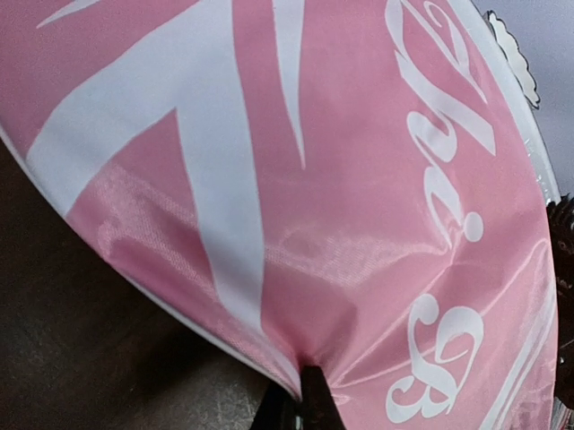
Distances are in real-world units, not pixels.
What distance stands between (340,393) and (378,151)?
0.349 feet

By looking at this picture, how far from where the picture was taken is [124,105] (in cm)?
8.7

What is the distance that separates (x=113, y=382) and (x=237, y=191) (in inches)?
3.50

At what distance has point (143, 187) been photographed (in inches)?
3.47

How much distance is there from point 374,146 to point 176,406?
0.143 m

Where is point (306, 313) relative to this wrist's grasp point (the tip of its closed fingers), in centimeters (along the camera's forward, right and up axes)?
(1.2, 0.3, 2.1)

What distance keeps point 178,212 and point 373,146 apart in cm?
9.1

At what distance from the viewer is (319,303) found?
0.109 metres

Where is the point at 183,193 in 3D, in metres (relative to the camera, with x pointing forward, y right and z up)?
(0.094, -0.036, 0.010)

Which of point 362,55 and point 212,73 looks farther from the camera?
point 362,55

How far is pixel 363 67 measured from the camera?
0.141m

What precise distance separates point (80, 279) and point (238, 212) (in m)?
0.066

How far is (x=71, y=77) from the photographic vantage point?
0.075 m

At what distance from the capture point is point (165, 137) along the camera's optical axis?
0.093m

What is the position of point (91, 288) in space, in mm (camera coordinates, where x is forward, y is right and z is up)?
(93, -75, -24)

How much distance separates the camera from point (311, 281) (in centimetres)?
11.0

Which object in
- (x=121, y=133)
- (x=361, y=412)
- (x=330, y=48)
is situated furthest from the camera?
(x=330, y=48)

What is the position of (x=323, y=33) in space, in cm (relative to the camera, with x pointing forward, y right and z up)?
(13.2, 1.5, 9.6)

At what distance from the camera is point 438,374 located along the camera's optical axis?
0.429ft

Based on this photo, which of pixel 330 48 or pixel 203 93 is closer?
pixel 203 93

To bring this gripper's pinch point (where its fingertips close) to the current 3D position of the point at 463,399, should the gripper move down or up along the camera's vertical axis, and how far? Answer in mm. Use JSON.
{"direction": "down", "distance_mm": 51}

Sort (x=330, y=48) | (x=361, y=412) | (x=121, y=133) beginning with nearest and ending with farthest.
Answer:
(x=121, y=133)
(x=361, y=412)
(x=330, y=48)

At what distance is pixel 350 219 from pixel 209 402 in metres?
0.097

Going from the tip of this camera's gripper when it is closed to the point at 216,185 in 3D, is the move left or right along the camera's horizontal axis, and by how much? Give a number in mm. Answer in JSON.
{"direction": "left", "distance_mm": 28}

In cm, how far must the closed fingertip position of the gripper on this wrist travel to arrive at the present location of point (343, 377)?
2.2

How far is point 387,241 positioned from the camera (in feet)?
0.417
